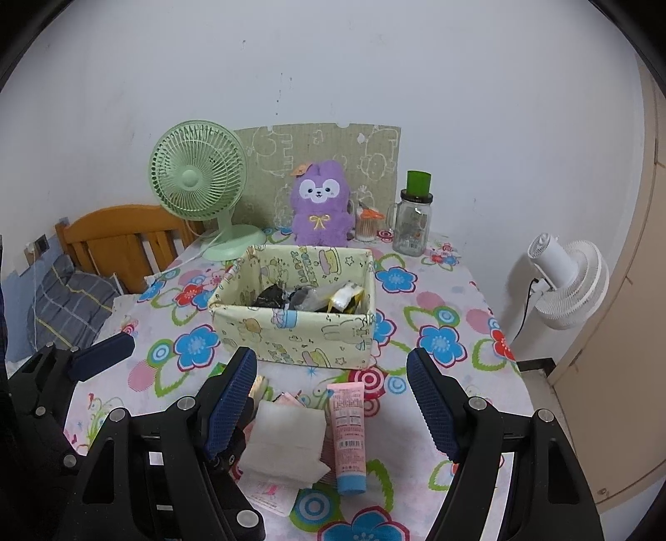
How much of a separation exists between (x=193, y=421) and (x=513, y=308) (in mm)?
1050

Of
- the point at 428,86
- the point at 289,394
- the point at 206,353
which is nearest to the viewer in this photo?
the point at 289,394

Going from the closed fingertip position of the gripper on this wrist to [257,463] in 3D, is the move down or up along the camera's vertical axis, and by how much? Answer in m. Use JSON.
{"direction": "down", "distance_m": 0.130}

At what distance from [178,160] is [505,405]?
26.52 inches

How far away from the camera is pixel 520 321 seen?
2.120 feet

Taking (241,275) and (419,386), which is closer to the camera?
(419,386)

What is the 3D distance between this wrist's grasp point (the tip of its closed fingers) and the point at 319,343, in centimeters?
16.8

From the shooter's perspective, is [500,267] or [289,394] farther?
[500,267]

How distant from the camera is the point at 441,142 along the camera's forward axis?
20.95 inches

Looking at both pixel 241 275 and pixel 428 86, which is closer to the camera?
pixel 241 275

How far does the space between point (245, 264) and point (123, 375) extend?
281mm

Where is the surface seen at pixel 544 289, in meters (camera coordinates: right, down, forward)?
(0.619, 0.013, 0.554)

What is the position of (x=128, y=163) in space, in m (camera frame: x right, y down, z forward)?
(-0.673, -0.404, 0.580)

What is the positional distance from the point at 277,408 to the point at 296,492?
9.4 centimetres

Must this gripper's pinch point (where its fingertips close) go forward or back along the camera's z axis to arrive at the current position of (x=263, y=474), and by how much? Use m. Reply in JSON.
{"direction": "forward", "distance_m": 0.051}

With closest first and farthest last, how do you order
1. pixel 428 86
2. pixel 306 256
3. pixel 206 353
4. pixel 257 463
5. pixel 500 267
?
1. pixel 257 463
2. pixel 206 353
3. pixel 306 256
4. pixel 428 86
5. pixel 500 267

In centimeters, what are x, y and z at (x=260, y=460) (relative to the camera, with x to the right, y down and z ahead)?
(-6.6, 16.4, 19.2)

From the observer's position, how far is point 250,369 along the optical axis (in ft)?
0.35

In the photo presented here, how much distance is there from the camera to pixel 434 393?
8.1 centimetres

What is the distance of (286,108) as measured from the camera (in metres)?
0.52

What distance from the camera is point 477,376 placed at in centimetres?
30.3

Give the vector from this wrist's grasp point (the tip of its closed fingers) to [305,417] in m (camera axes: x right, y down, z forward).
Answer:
(-0.027, 0.100, 0.111)

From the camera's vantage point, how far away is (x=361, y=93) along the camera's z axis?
482 mm

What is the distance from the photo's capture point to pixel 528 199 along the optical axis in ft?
1.87

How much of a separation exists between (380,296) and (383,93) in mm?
479

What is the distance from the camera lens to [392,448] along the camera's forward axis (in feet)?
0.77

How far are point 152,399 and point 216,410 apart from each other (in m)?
0.31
